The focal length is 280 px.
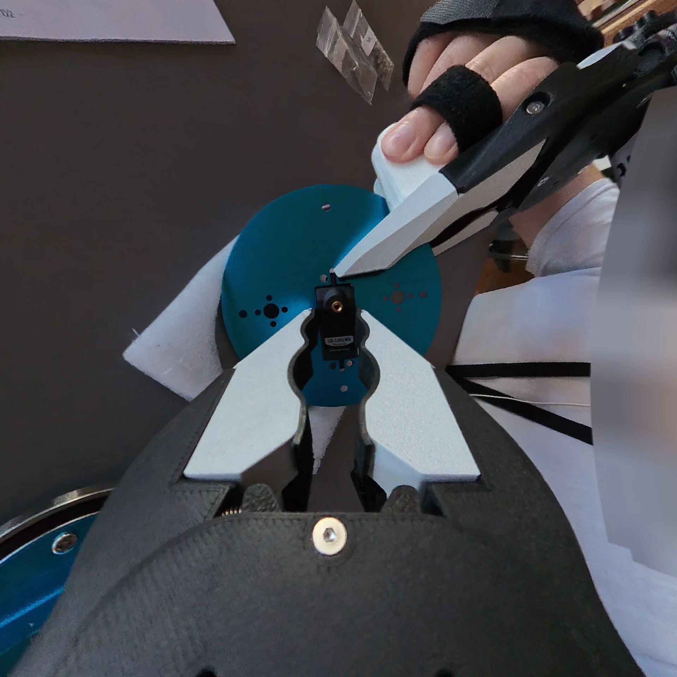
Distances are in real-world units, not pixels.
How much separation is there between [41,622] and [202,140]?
0.676ft

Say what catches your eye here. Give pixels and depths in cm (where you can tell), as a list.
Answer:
- printed sheet (110, 22): 13.0 cm
- round blue plate (285, 249): 14.7 cm
- black servo (335, 329): 15.0 cm
- white foam sheet (176, 348): 13.4 cm
- metal ring (29, 586)

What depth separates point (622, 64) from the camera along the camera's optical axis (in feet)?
0.35

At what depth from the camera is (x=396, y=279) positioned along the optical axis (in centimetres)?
15.3

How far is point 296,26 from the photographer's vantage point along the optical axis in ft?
0.68

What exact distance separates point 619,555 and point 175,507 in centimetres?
31.2

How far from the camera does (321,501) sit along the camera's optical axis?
0.611 ft

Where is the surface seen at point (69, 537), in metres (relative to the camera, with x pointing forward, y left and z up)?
(0.093, 0.088, -0.065)

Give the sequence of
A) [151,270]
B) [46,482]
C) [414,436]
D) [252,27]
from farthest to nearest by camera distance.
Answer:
1. [252,27]
2. [151,270]
3. [46,482]
4. [414,436]

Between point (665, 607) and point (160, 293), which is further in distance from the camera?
point (665, 607)

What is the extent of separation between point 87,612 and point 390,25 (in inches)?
17.63

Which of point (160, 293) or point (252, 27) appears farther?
point (252, 27)

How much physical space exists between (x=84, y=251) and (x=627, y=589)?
0.39 metres

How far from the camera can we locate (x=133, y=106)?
0.437 ft

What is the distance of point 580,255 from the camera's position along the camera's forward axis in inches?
12.81

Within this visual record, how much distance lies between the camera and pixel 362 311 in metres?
0.13

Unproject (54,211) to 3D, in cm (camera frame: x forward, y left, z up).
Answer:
(11.2, 11.2, 5.0)

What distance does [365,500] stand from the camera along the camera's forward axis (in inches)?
8.26
